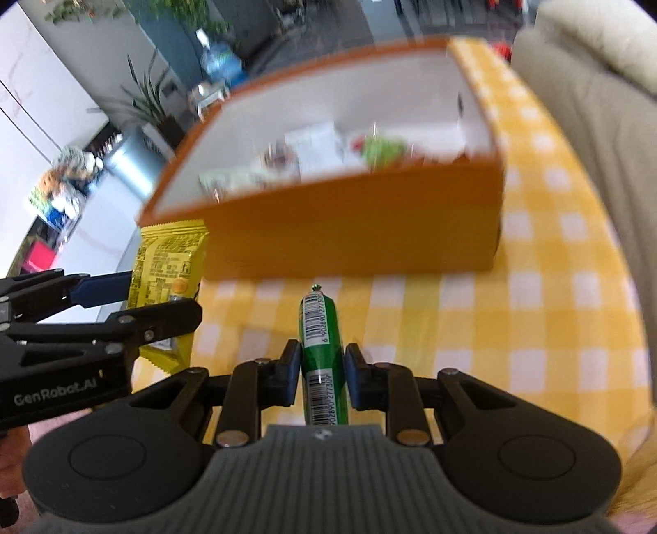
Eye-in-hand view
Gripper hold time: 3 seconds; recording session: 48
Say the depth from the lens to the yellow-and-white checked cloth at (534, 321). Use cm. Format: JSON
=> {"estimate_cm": 18.4}
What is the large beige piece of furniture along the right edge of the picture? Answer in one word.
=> Sofa
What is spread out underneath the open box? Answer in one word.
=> Tablecloth
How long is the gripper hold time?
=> 3 seconds
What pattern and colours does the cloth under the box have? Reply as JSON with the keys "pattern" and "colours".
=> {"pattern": "checked", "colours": ["yellow", "white"]}
